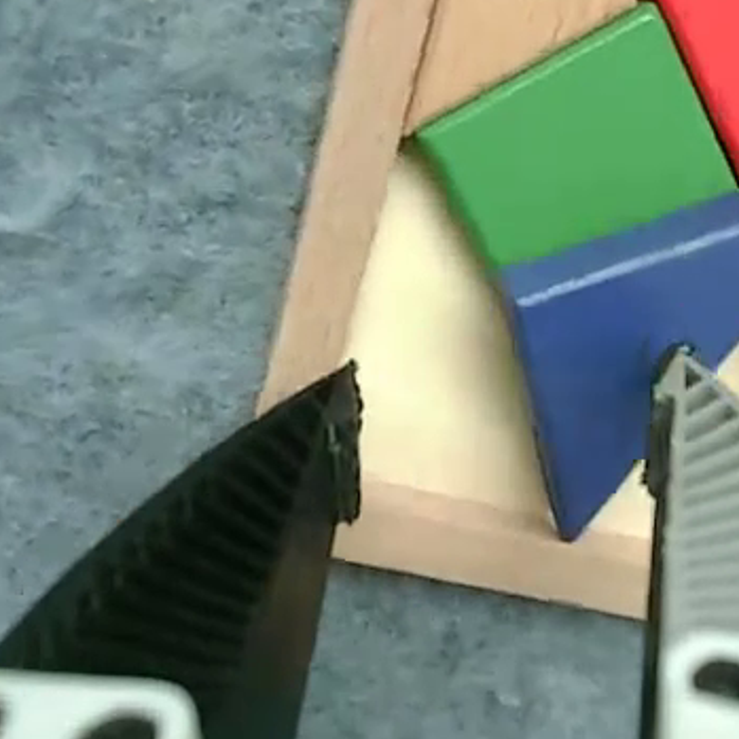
Would the green square have to move leftward in the picture to reach its centre? -> yes
If you stood beside the camera facing the same way as the lens, which side is the tilted dark blue triangle on, left or right? -> right
In a 1x2 grid whose cells are indexed by increasing x, which cell contains the green square, column 1 or column 0? -> column 1
